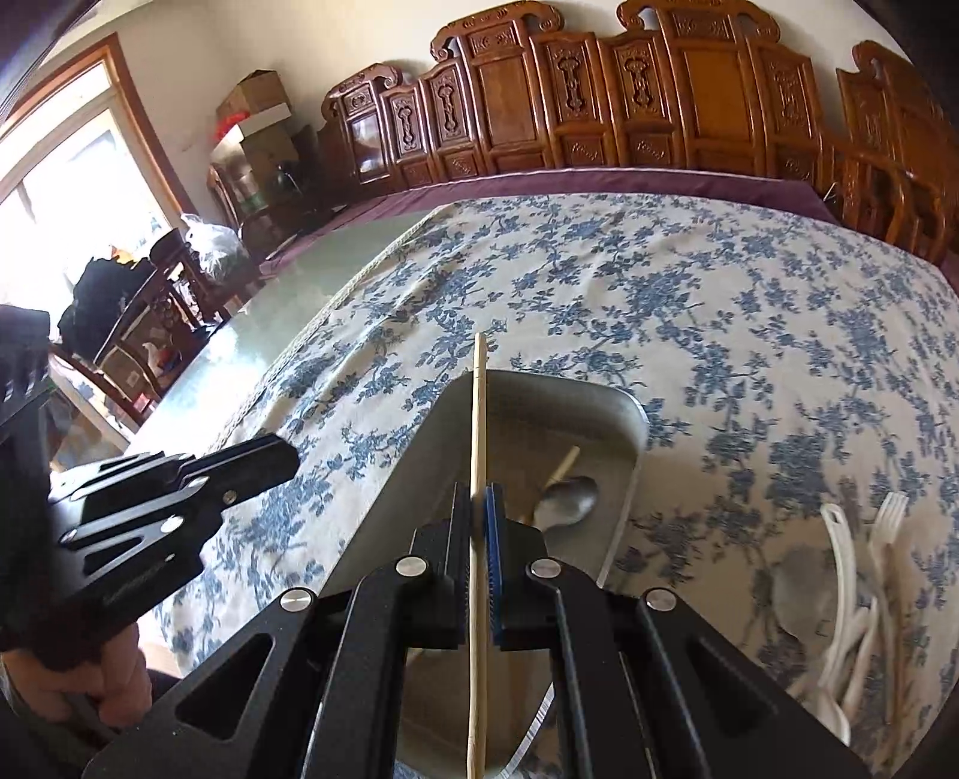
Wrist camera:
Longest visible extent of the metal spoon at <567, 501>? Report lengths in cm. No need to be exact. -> 4 cm
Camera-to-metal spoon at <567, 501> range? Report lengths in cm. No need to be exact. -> 21 cm
